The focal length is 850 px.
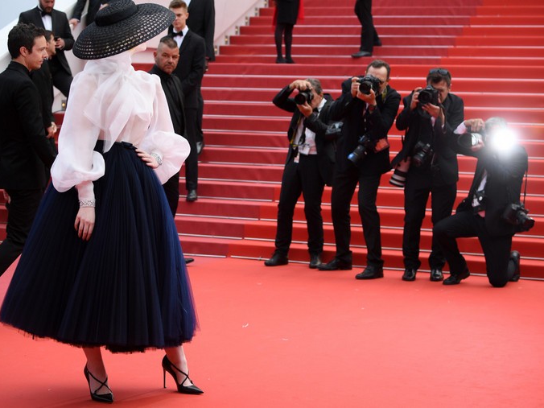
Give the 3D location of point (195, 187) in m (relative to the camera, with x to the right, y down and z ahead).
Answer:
(-0.78, -0.17, 8.68)

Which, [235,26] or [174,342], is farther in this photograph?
[235,26]

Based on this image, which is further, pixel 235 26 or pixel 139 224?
pixel 235 26

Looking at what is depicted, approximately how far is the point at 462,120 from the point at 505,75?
344 centimetres

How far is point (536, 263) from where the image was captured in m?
7.15

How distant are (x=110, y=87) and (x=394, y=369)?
211 centimetres

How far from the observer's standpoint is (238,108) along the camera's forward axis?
10.2 metres

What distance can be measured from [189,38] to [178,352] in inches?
206

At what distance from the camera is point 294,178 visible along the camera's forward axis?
7483 mm

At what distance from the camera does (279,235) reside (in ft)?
24.8

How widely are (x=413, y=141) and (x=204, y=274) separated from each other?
6.67 feet

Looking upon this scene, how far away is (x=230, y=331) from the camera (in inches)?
207

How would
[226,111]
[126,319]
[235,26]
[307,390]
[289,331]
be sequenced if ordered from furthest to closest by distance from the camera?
[235,26] > [226,111] > [289,331] > [307,390] > [126,319]

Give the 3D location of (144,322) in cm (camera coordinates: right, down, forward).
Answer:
(-52, 48, 348)

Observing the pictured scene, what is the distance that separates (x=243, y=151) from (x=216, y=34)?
10.8 ft

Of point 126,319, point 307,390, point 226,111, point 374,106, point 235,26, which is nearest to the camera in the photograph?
point 126,319

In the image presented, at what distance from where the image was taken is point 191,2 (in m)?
10.0

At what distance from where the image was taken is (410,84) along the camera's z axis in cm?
998

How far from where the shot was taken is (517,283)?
6.90 meters

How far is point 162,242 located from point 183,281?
7.9 inches

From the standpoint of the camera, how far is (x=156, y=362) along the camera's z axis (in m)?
4.51

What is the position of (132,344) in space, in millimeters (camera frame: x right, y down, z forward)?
(-571, 572, 3471)
